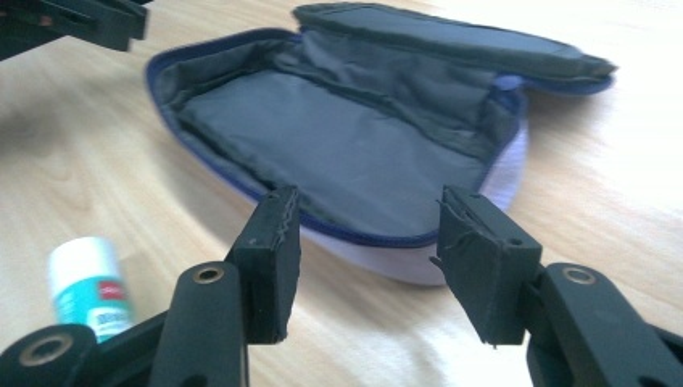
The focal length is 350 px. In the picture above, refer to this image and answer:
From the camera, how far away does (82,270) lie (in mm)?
145

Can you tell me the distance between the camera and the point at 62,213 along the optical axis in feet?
0.67

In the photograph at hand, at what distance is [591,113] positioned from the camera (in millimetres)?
212

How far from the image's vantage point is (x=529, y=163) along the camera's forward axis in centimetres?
19.0

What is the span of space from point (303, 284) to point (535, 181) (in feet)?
0.43

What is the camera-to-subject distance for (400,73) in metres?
0.22

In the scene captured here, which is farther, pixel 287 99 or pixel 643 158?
pixel 287 99

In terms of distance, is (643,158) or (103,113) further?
(103,113)

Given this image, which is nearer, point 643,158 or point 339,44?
point 643,158

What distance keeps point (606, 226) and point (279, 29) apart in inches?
9.61

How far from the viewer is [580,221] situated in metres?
0.16

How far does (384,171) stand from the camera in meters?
0.19

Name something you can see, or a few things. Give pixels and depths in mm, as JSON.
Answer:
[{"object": "glue stick", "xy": [86, 286], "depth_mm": 140}]

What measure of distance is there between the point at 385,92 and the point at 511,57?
3.06 inches

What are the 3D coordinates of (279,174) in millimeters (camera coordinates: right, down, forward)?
(-33, -11, 190)

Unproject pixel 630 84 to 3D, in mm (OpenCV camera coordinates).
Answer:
(190, -72, 227)

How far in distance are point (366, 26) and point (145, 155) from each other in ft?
0.56

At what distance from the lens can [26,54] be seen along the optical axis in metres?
0.37
